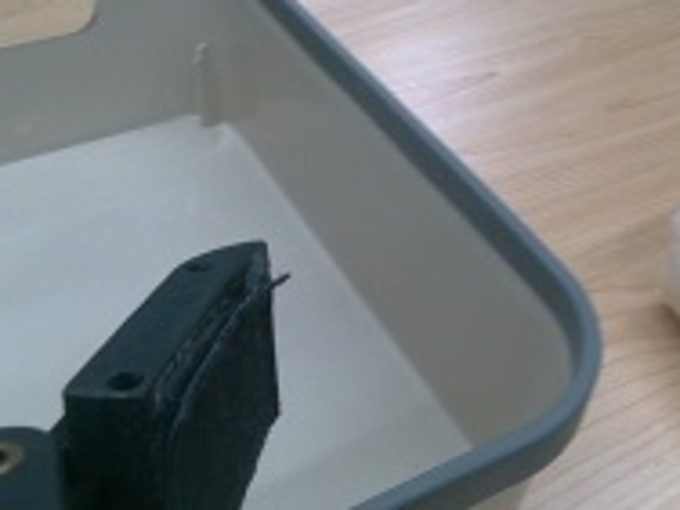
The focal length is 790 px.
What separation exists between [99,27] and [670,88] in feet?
0.948

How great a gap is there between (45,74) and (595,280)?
24.1 cm

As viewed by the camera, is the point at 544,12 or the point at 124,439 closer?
the point at 124,439

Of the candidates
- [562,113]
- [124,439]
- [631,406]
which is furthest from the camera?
[562,113]

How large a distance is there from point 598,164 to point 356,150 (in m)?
0.154

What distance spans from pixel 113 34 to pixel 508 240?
0.696 feet

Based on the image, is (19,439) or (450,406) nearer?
(19,439)

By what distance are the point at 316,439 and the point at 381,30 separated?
10.61 inches

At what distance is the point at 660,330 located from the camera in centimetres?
29.2

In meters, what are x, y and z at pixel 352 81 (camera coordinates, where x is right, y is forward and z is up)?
(0.005, 0.257, 0.057)

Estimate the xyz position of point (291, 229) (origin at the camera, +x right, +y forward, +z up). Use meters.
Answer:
(-0.019, 0.326, 0.010)

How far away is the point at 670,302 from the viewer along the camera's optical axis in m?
0.279

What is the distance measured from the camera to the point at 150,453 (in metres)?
0.070

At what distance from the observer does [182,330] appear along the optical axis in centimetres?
8.0

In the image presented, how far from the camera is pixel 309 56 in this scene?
279mm

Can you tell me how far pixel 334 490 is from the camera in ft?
0.807

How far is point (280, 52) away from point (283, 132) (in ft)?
0.111

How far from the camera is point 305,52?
28.2 centimetres

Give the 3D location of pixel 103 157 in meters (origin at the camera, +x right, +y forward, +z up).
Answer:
(-0.102, 0.356, 0.043)

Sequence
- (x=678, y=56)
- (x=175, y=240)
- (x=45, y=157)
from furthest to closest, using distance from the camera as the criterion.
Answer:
(x=678, y=56) > (x=45, y=157) > (x=175, y=240)

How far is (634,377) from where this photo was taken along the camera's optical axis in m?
0.277

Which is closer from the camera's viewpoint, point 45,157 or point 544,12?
point 45,157

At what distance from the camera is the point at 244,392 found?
0.091 m
